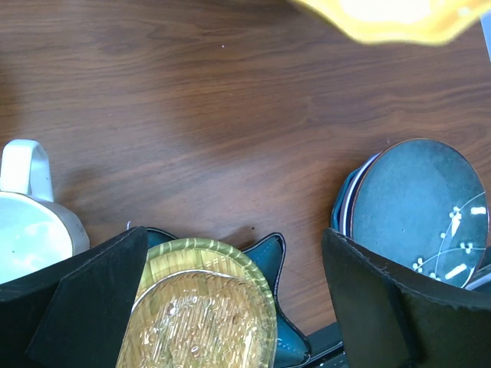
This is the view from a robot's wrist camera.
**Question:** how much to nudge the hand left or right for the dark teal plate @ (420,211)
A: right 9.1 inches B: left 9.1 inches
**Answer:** A: right 9.1 inches

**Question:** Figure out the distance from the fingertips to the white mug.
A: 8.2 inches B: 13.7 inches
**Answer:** A: 8.2 inches

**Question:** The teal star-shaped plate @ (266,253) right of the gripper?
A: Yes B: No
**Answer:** A: Yes

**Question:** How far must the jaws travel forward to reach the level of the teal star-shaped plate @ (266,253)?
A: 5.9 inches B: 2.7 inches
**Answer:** B: 2.7 inches

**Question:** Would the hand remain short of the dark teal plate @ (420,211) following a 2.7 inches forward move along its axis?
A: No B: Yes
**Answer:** B: Yes

